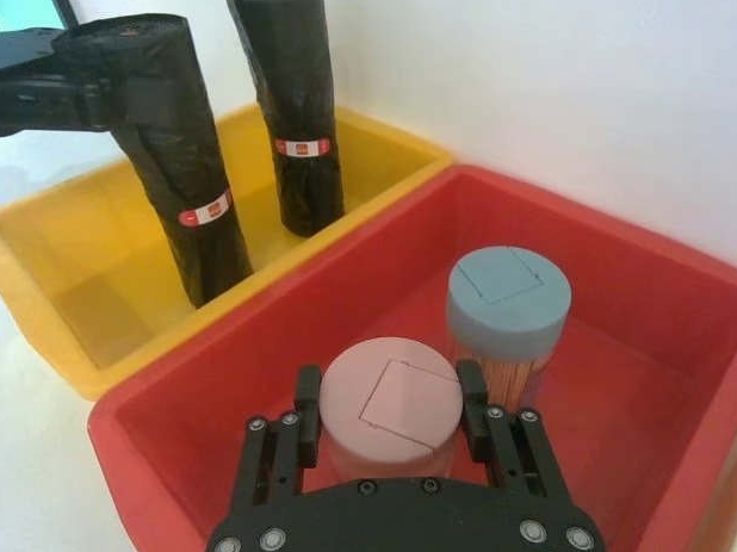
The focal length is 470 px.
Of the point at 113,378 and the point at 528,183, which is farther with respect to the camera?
the point at 528,183

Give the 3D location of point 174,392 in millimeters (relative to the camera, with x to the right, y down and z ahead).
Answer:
(-79, 48, 190)

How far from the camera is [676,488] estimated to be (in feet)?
0.464

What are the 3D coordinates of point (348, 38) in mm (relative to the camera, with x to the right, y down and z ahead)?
(-13, -155, 305)

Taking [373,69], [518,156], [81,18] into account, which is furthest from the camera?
[81,18]

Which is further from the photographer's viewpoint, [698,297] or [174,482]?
[698,297]

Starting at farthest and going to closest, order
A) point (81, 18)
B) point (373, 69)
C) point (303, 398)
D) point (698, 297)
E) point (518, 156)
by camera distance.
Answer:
point (81, 18)
point (373, 69)
point (518, 156)
point (698, 297)
point (303, 398)

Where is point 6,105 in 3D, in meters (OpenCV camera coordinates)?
(-0.139, -0.066, 0.178)

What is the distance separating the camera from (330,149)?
30.2 centimetres

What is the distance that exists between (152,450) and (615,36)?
242 mm

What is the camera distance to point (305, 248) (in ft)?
0.765

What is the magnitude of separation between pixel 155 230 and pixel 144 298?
0.193 feet

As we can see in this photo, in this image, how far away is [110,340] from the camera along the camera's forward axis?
0.283 meters

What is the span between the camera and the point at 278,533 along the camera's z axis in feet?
0.335

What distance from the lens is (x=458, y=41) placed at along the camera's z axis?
24.2 centimetres

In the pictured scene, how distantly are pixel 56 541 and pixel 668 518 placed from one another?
242 millimetres

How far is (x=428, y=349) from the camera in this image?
0.560ft

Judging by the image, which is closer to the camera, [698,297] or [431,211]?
[698,297]

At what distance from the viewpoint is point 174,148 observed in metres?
0.220

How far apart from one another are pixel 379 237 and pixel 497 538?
167 millimetres

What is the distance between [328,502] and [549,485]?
0.062 meters

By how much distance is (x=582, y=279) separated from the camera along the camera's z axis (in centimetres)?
24.4

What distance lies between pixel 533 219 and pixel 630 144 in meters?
0.058
